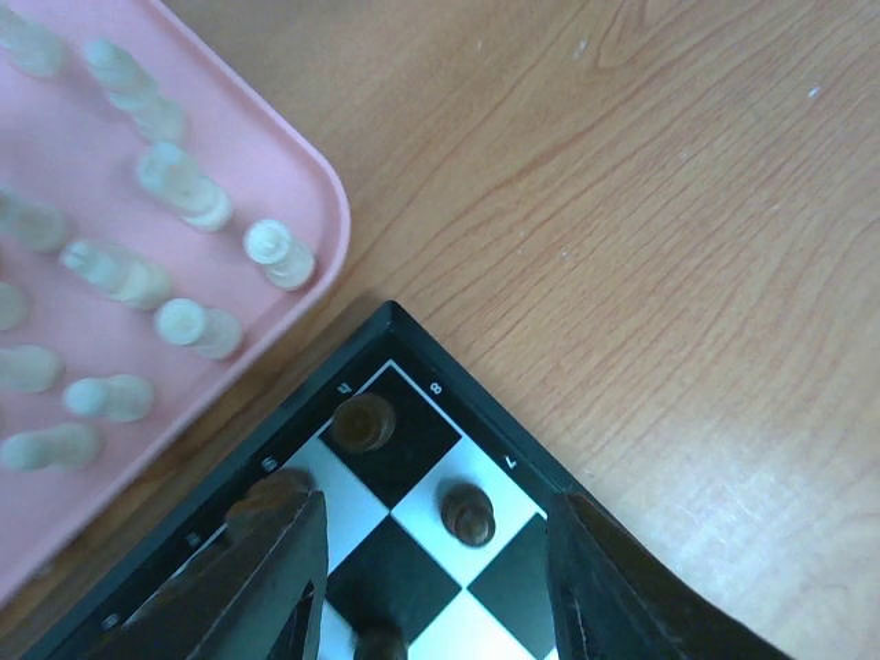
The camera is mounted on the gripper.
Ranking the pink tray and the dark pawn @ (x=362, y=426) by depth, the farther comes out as the pink tray.
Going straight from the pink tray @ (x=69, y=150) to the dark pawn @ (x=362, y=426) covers 0.15m.
